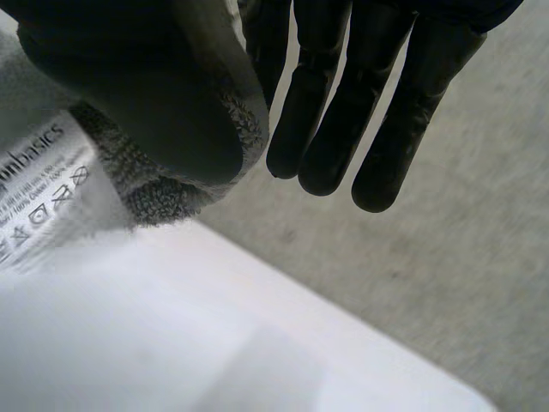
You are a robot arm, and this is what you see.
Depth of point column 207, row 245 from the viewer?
Around 61.6cm.

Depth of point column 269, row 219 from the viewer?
Around 65.5cm.

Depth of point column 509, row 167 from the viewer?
Around 51.4cm.

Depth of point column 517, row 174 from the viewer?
Around 51.2cm.

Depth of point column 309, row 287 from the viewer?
Around 64.3cm.

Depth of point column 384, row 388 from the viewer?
Around 48.6cm.

